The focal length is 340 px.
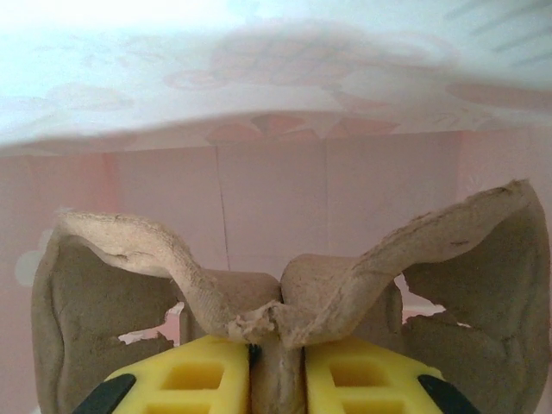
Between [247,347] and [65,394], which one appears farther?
[65,394]

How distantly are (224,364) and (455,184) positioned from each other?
17.6 centimetres

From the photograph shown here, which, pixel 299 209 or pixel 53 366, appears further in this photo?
pixel 299 209

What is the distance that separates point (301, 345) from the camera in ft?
0.233

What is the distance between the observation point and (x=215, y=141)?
202 mm

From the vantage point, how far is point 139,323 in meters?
0.119

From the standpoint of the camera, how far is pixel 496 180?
191 millimetres

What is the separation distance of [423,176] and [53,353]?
0.190 metres

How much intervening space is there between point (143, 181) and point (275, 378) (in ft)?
0.568

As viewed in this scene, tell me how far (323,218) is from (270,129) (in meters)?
0.062

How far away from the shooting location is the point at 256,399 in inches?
2.87

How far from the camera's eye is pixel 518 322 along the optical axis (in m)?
0.098

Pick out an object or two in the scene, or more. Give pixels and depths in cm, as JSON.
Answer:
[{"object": "brown pulp cup carrier", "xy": [345, 293], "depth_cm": 7.0}]

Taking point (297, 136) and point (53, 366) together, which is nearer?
point (53, 366)

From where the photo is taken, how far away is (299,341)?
7.0cm

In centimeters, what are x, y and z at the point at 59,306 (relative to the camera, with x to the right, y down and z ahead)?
(-6.7, 3.0, 10.4)

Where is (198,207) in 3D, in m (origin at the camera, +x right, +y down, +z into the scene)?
(-0.048, -0.002, 0.213)

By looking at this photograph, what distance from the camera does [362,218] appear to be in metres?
0.204
